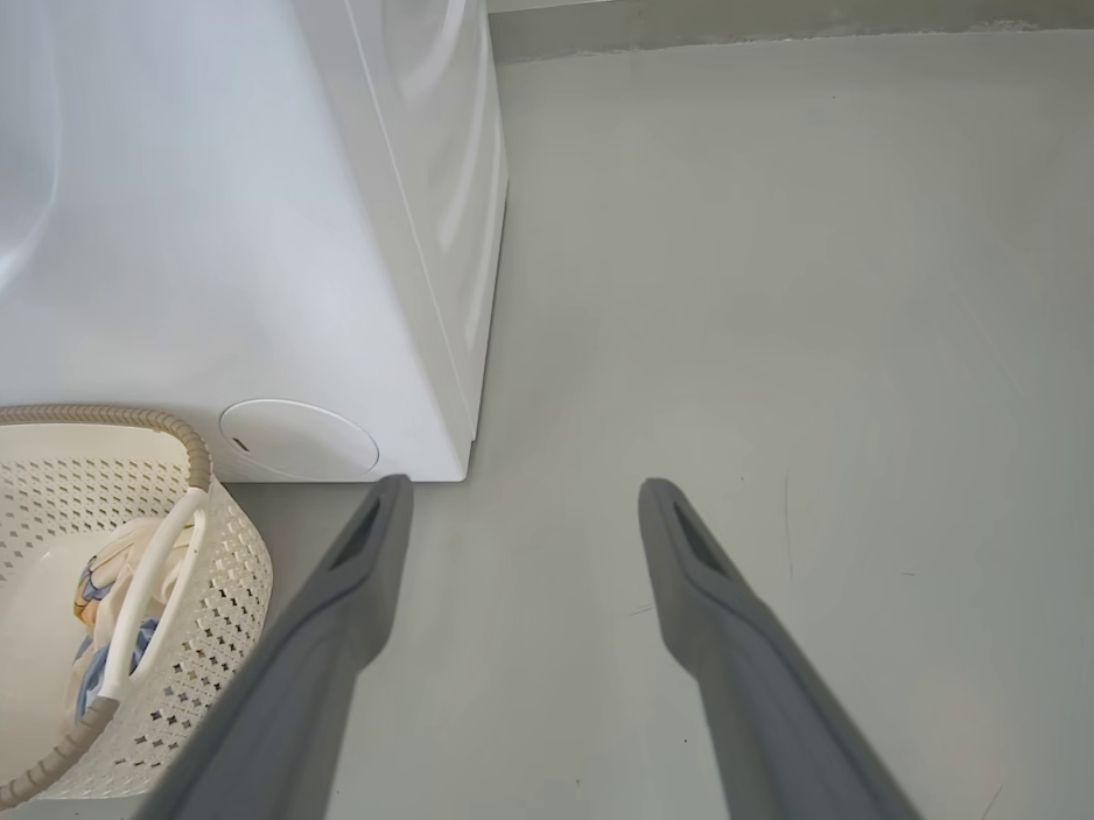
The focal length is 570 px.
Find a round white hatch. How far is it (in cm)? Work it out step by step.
Pixel: (296, 437)
Endpoints: (224, 440), (373, 440)
Apparent span = 373 - 224 = 149 px
Real span ≈ 10.5 cm
Depth = focal length × real span / apparent span = 570 × 10.5 / 149 = 40.2 cm
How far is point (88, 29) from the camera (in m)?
0.18
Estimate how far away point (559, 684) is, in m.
0.34
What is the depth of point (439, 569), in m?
0.40
